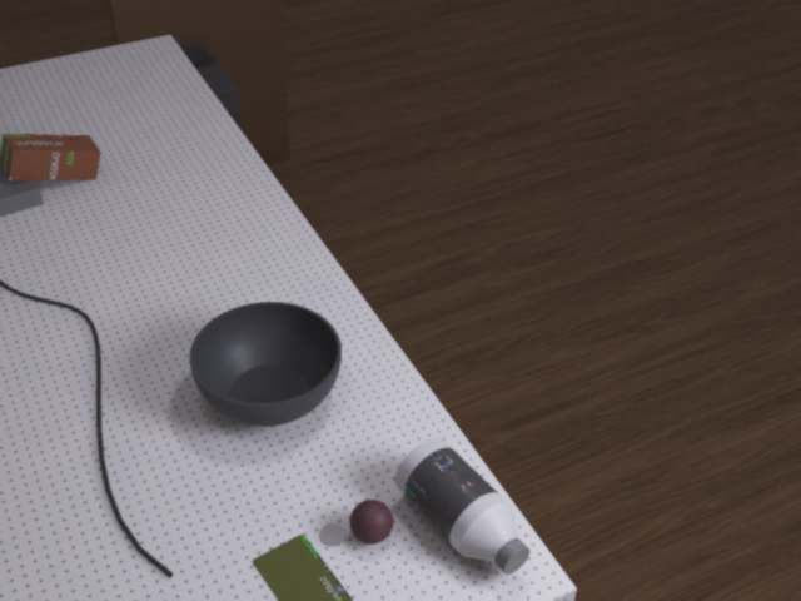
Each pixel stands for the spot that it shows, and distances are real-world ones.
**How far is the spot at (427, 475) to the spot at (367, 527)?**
71 mm.

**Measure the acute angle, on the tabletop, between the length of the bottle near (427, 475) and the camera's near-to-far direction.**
38 degrees.

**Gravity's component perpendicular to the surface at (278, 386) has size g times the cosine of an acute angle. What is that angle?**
0 degrees.

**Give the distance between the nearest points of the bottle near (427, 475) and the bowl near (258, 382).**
111 mm.

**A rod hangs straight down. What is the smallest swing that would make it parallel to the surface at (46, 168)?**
0 degrees.

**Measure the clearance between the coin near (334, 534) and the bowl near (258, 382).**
111 mm.

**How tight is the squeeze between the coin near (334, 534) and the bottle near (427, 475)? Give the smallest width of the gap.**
62 mm.

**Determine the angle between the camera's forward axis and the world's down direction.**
49 degrees.

